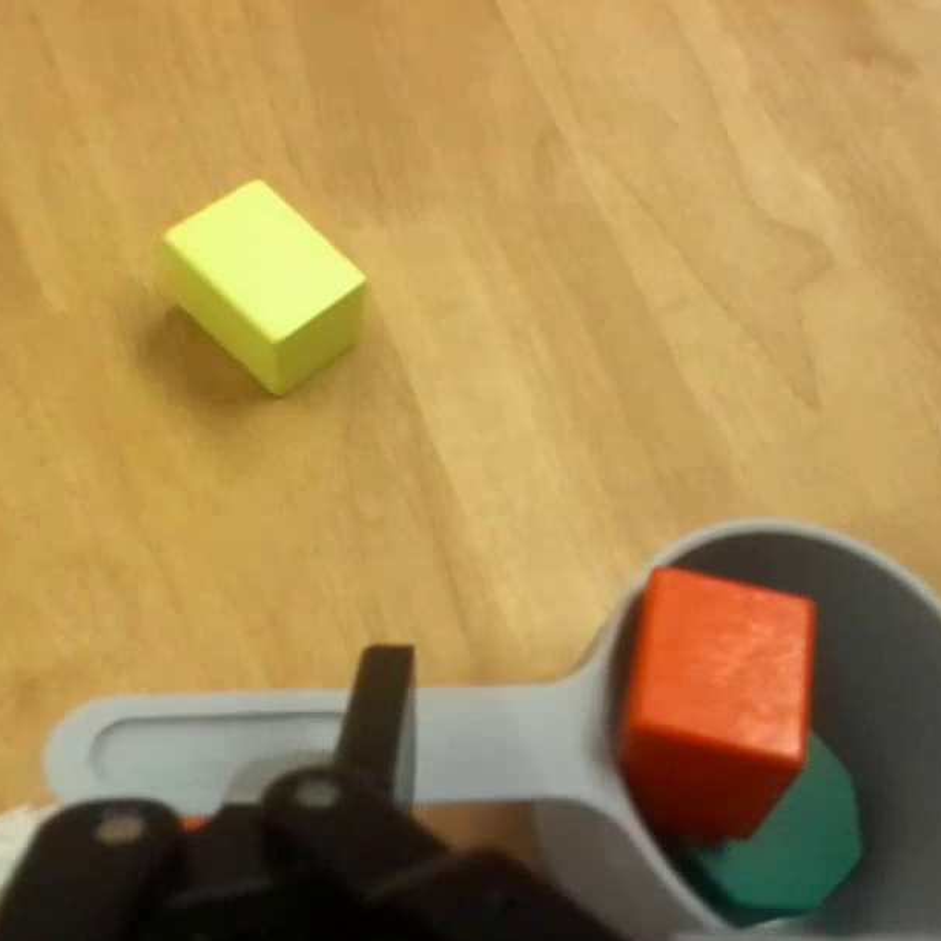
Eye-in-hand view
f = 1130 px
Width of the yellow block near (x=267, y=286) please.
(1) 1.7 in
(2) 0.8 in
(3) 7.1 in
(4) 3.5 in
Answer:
1
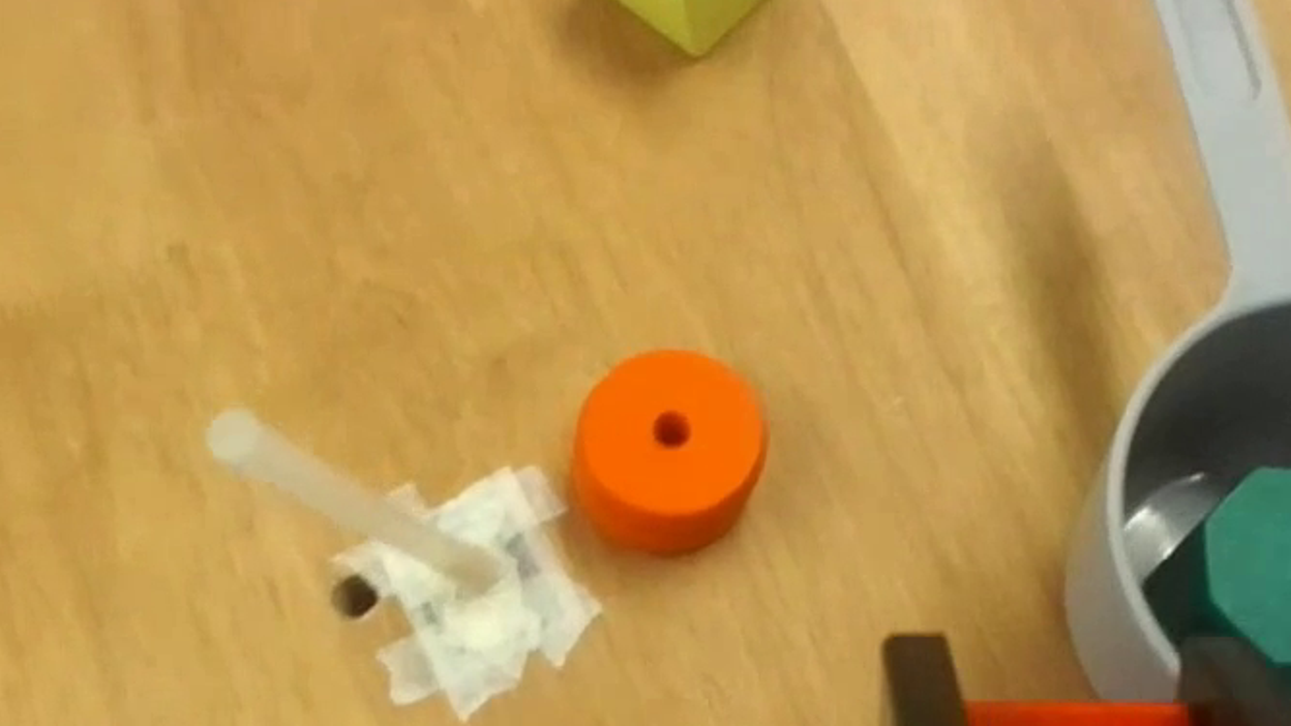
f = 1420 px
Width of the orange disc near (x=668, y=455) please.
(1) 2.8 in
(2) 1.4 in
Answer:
2
